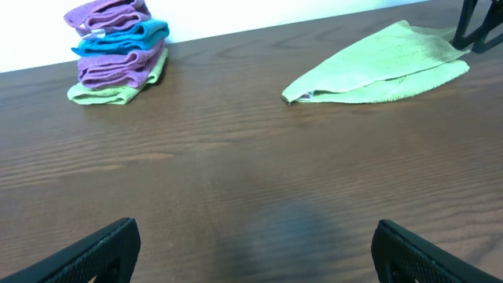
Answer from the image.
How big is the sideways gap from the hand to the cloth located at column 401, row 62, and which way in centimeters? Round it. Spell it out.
Right: twenty-three centimetres
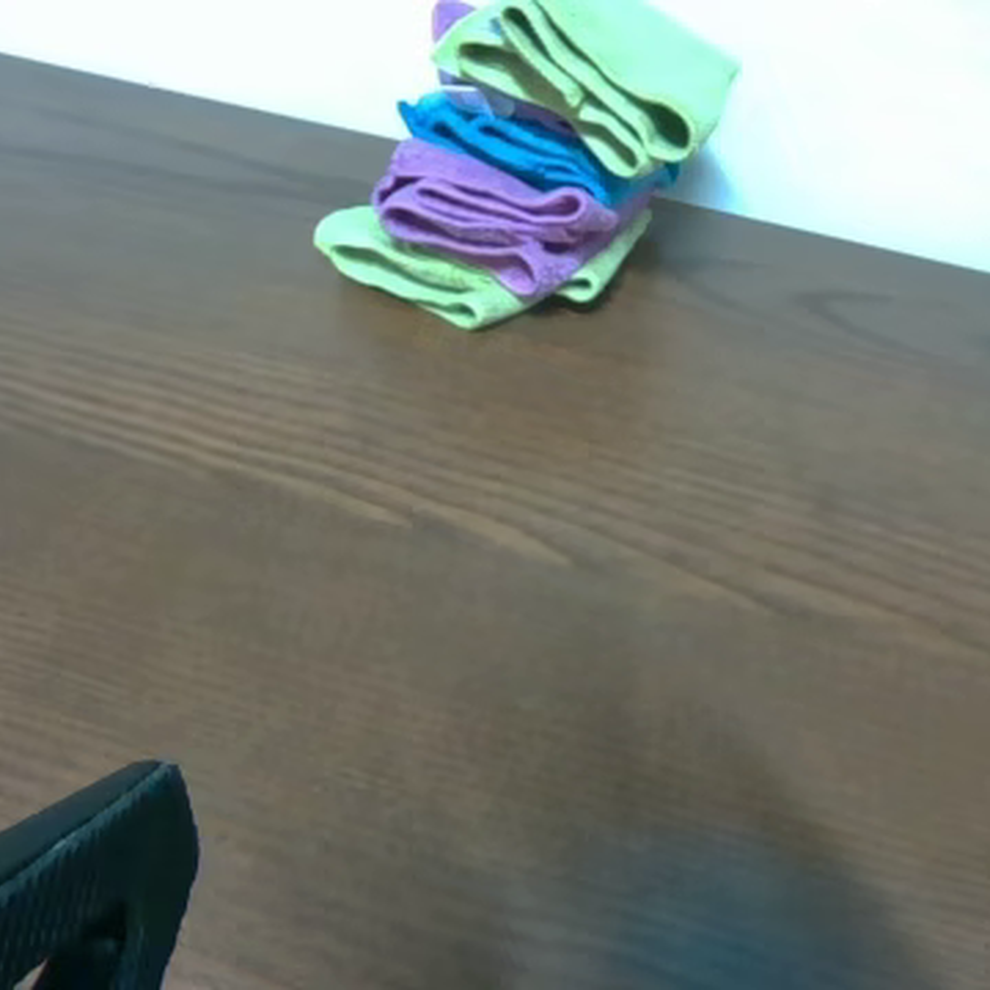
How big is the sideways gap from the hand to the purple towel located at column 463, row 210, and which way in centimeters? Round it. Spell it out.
Left: six centimetres
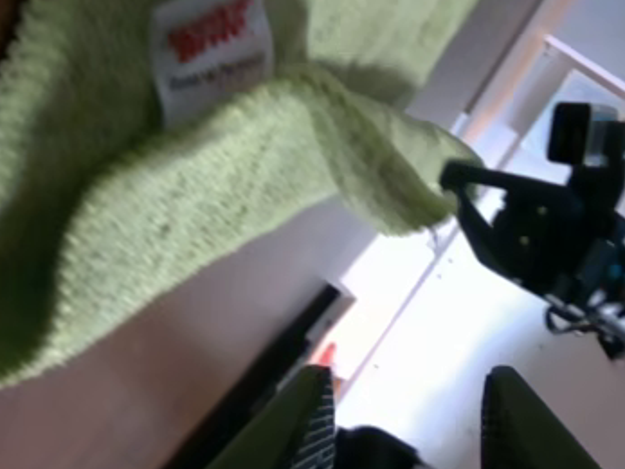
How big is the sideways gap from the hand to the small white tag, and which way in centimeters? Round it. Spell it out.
Left: three centimetres
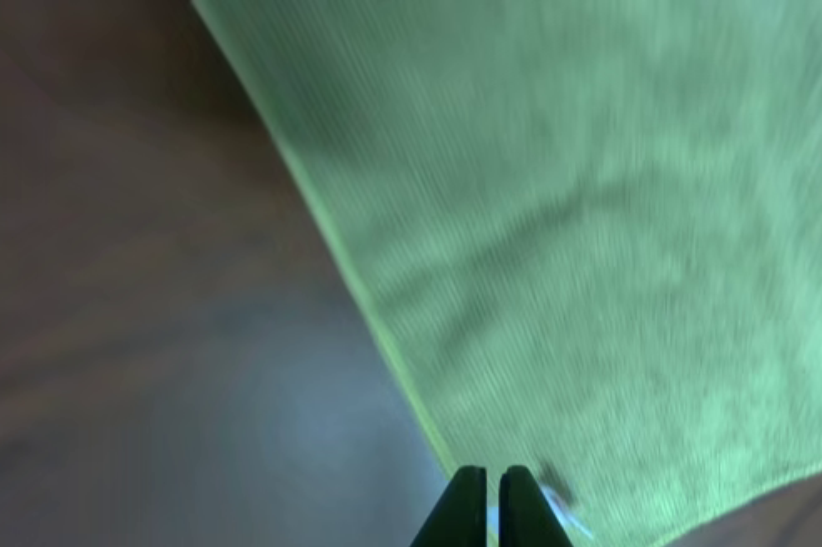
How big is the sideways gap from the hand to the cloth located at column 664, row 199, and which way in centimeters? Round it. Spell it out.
Right: six centimetres
